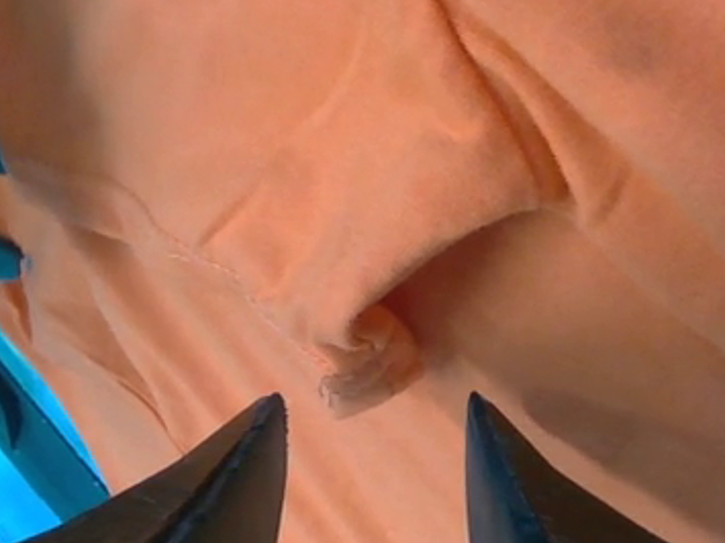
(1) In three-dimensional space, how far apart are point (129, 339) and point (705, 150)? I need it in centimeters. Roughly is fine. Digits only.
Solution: 23
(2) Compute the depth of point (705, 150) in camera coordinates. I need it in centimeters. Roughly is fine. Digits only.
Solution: 10
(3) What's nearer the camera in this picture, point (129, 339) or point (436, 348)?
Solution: point (436, 348)
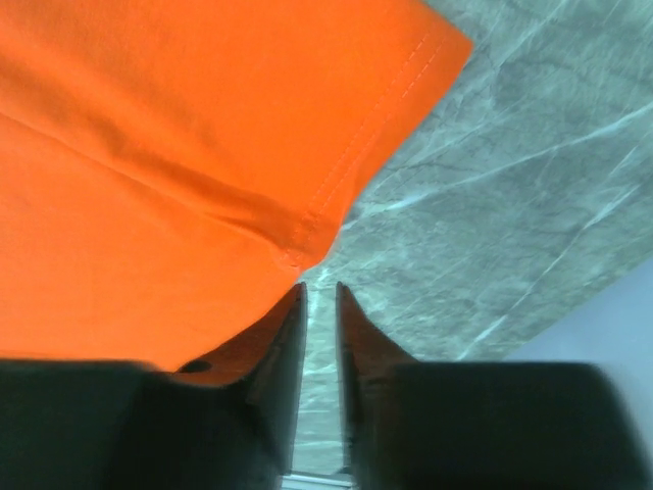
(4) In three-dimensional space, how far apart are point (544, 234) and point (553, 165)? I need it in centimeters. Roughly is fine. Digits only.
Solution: 5
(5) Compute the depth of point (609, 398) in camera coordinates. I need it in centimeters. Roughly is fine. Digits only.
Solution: 3
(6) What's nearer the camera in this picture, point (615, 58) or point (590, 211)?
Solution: point (615, 58)
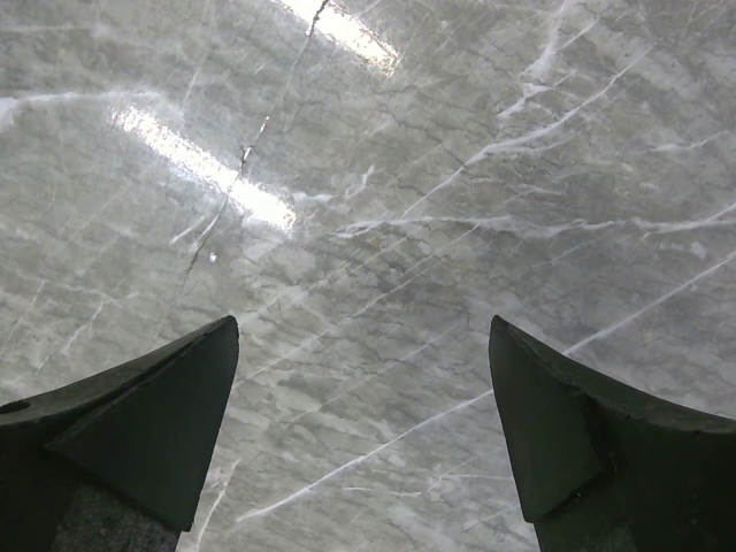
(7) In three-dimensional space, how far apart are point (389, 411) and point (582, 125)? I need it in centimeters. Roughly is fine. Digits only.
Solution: 17
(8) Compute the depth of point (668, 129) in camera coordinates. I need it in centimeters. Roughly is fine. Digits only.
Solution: 19
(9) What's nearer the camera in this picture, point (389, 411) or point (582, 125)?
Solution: point (582, 125)
